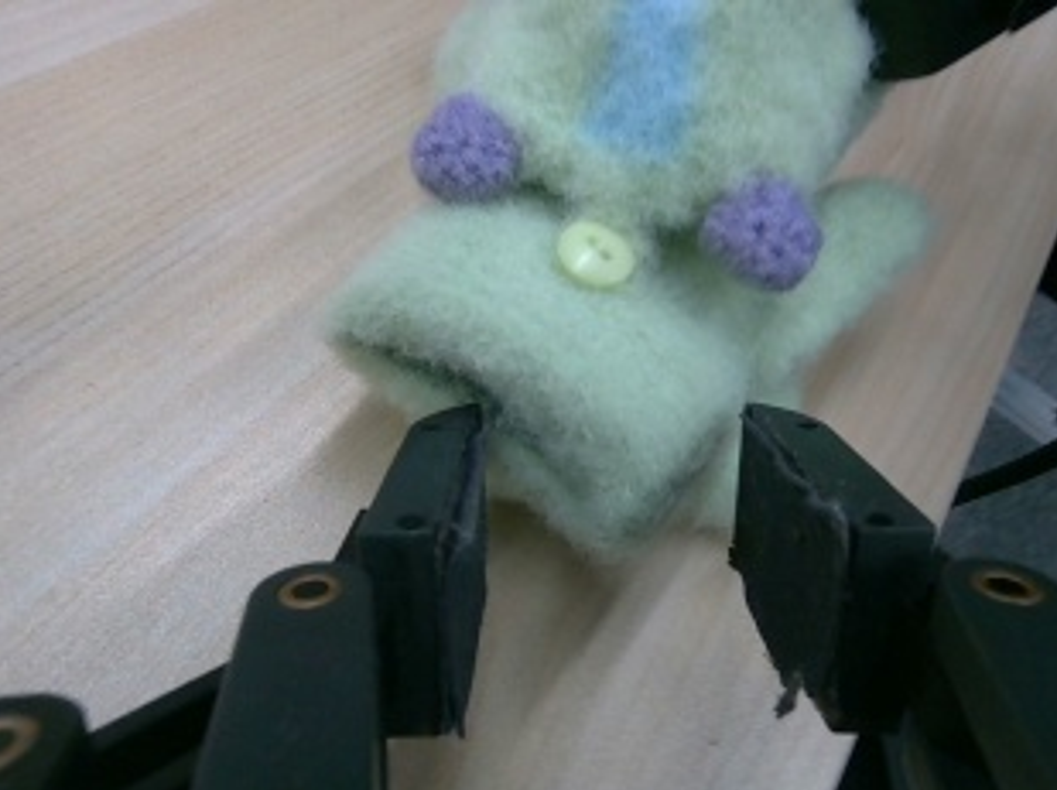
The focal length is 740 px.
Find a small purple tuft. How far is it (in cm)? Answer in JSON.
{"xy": [463, 148], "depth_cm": 10.2}
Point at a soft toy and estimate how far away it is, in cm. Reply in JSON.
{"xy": [641, 261], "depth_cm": 10.3}
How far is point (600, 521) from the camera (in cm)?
9.0
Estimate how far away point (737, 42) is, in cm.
9.8
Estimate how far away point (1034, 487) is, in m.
1.014
